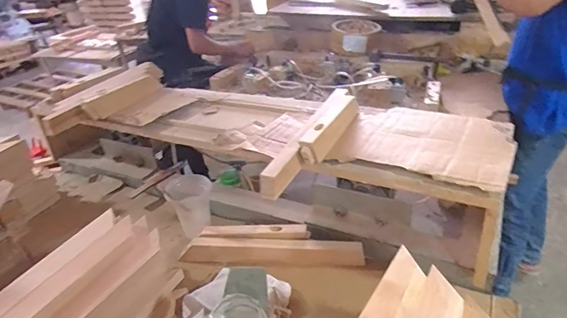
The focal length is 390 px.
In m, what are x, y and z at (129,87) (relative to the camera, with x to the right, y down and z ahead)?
(-0.510, -0.239, 1.300)

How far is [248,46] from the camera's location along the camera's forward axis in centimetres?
215.8

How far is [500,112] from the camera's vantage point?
1397 millimetres

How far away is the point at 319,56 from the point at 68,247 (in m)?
1.56

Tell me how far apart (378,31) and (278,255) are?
151.9 cm

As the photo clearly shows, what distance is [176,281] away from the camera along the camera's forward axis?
841mm

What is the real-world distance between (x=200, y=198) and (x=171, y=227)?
0.17 m

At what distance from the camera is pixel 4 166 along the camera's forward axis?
3.666ft

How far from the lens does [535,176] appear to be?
1.35m

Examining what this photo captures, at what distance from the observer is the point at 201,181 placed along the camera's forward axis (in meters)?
1.02

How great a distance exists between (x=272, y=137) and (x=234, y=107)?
31.1cm

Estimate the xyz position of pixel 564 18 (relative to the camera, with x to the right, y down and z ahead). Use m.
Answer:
(0.818, -0.410, 1.145)

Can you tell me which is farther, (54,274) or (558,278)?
(558,278)

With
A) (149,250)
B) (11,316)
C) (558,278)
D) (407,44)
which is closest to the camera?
(11,316)

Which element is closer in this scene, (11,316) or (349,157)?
(11,316)

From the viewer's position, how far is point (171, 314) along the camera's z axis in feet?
2.75

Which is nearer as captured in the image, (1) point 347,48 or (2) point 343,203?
(2) point 343,203

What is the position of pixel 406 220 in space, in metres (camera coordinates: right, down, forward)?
(0.292, 0.147, 0.931)

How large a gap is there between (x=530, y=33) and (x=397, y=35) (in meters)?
0.85

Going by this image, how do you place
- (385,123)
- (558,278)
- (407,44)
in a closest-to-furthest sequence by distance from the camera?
(385,123)
(558,278)
(407,44)

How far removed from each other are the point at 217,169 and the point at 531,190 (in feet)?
5.77

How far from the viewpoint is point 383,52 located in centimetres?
189.7

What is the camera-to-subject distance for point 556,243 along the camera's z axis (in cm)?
192.3
